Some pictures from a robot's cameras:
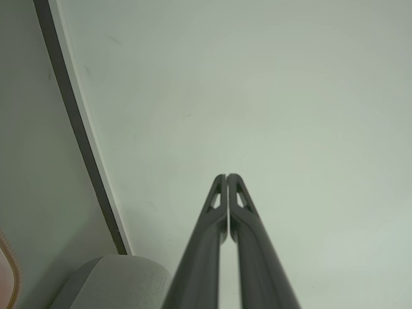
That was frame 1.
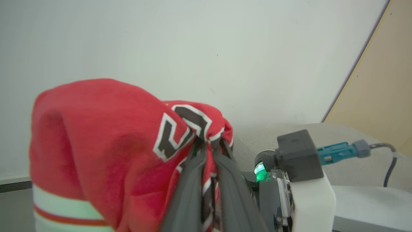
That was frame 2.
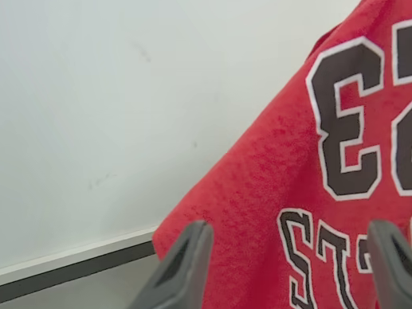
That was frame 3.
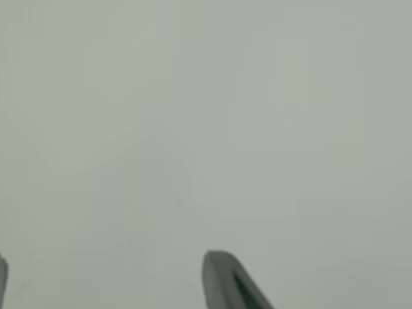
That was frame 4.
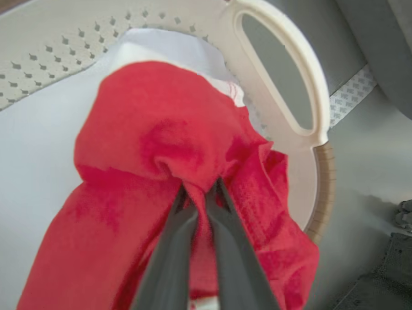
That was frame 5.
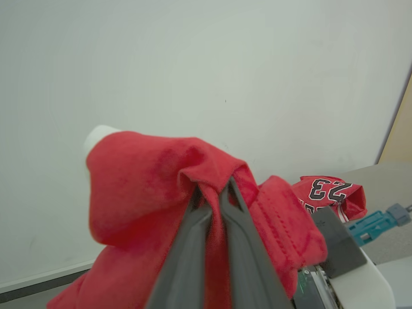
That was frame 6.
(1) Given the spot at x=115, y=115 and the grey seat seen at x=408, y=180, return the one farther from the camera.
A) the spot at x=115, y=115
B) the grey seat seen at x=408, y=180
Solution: B)
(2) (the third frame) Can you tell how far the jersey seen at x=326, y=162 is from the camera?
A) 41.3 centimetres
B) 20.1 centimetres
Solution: B)
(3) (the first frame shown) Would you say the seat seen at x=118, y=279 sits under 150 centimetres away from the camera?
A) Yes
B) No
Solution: A)
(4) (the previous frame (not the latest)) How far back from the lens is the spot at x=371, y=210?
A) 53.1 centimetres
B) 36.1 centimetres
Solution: B)
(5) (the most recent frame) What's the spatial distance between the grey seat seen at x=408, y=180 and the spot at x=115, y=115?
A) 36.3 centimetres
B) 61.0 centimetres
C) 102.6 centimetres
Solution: C)
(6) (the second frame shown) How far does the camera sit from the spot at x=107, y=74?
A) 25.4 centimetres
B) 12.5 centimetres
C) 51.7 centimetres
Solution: C)
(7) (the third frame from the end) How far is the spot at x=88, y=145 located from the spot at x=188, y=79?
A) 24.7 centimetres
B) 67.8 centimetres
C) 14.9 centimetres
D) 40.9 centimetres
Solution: C)
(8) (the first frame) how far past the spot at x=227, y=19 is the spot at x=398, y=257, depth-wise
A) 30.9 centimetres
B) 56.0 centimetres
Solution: A)
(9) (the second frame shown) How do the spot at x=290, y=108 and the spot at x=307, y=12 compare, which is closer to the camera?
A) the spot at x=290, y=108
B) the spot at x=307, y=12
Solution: B)
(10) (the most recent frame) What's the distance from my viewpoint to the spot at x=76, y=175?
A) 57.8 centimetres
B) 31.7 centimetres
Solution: A)
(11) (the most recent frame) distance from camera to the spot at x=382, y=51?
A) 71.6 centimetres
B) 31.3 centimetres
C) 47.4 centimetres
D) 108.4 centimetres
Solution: D)
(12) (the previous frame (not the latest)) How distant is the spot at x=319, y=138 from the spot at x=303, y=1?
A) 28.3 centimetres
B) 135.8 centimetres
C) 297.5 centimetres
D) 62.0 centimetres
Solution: A)
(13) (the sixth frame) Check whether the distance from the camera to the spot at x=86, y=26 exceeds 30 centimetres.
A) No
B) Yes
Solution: B)
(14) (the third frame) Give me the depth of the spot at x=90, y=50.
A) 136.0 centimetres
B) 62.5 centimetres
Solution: B)
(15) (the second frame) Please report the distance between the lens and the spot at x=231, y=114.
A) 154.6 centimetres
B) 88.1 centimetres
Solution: B)
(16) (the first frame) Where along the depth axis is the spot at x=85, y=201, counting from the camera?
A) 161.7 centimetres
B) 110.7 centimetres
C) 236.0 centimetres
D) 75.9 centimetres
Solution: D)
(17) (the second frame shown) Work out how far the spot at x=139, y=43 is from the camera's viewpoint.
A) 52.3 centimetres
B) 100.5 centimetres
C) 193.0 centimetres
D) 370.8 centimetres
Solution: A)
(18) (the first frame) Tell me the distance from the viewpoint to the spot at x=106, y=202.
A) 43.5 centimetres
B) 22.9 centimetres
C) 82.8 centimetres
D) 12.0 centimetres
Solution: C)
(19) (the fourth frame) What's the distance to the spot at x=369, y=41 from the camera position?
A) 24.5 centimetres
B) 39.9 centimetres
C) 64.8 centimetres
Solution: C)
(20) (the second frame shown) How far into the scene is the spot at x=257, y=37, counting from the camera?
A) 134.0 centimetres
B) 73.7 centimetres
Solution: B)
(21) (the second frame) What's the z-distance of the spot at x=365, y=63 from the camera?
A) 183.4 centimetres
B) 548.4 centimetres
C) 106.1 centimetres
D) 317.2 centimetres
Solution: C)
